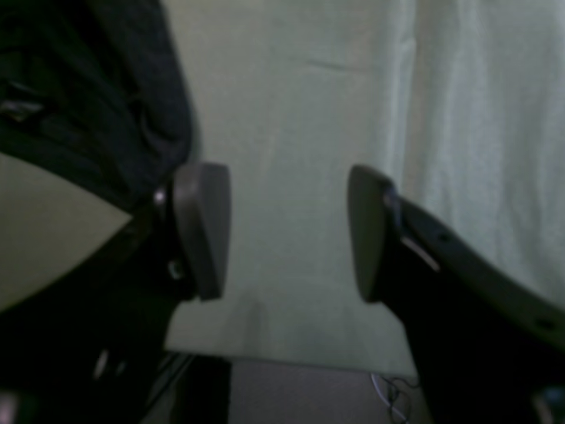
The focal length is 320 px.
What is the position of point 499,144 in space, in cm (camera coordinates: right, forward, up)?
(13.9, 20.4, 4.3)

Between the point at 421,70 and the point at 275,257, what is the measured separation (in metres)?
0.154

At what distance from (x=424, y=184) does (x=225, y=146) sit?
0.125m

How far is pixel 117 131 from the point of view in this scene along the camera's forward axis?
0.181 metres

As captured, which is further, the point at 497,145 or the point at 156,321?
the point at 497,145

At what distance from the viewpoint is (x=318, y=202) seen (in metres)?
0.195

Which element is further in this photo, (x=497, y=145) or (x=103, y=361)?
(x=497, y=145)

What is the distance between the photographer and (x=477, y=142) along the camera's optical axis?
203mm

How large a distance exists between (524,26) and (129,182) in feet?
0.898

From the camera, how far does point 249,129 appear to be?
0.653 ft

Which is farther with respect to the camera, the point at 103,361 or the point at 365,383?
the point at 365,383

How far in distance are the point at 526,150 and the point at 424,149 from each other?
68 mm

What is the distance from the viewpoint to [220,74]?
202 mm

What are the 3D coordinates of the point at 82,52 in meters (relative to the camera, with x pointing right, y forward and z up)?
(-0.114, 0.185, 0.091)

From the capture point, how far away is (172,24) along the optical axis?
0.670 feet

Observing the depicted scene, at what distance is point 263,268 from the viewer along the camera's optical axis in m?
0.189

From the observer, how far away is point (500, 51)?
21.2 centimetres

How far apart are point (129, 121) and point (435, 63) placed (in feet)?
0.637

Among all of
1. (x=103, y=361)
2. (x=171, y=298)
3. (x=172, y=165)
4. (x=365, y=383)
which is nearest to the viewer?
(x=103, y=361)

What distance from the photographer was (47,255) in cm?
18.5

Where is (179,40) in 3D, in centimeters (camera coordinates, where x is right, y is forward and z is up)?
(-6.5, 20.3, 10.7)

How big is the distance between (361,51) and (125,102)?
148mm

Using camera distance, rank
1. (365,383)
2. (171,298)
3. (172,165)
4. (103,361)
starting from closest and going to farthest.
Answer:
(103,361), (171,298), (172,165), (365,383)
